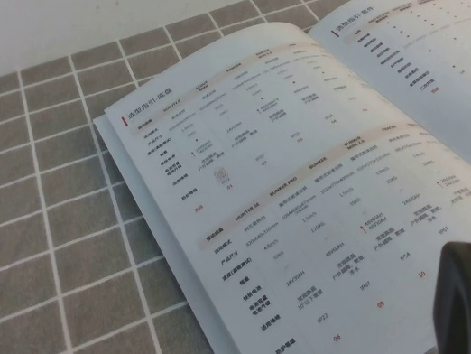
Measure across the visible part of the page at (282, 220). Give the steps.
Physical size ~ 18.8 cm
Edge pixels: (198, 274), (423, 130)
Size in the image = sqrt((423 - 198)**2 + (274 - 130)**2) = 267 px
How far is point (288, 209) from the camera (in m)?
0.347
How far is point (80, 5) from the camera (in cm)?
51.5
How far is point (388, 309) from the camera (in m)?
0.296
